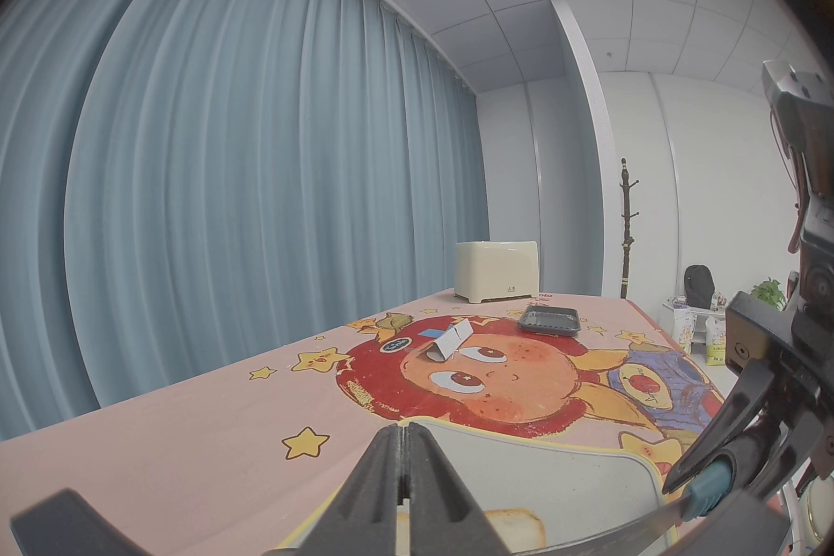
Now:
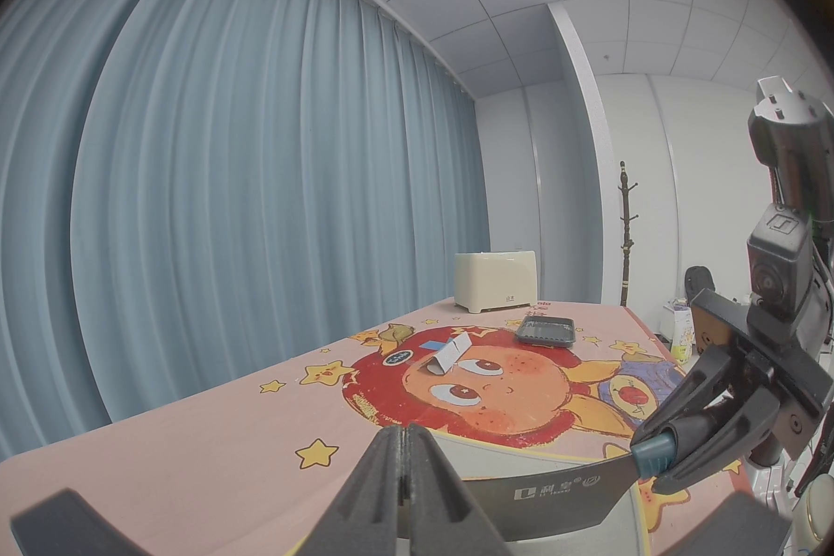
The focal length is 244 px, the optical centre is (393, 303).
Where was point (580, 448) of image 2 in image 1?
[594, 437]
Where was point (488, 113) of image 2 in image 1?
[489, 108]
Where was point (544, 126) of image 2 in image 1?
[546, 122]
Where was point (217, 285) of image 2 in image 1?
[212, 274]
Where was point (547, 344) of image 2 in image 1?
[551, 332]
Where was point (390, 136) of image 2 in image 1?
[390, 128]
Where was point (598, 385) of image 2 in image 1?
[607, 373]
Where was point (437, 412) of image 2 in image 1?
[438, 399]
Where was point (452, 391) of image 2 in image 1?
[454, 378]
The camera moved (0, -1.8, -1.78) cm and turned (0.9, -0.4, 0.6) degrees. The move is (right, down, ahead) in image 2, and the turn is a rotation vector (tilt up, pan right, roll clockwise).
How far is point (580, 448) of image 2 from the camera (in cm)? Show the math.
Same point in image 1: (594, 437)
Lens distortion: too large to triangulate
Depth ~ 15.5 cm
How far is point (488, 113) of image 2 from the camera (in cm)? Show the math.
Same point in image 1: (489, 108)
Lens distortion: too large to triangulate
Depth ~ 224.0 cm
